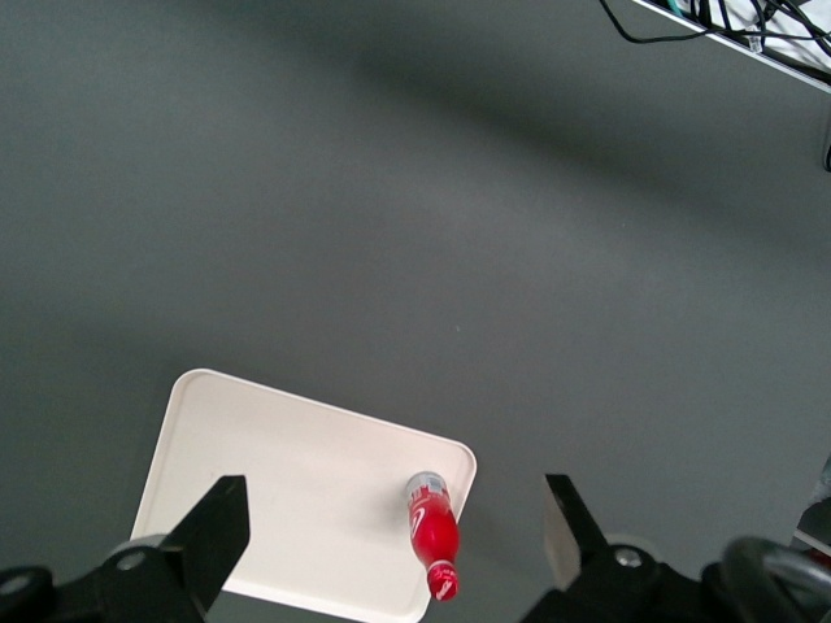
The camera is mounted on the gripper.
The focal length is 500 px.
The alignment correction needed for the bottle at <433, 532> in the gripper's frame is 2 cm right and 21 cm down.
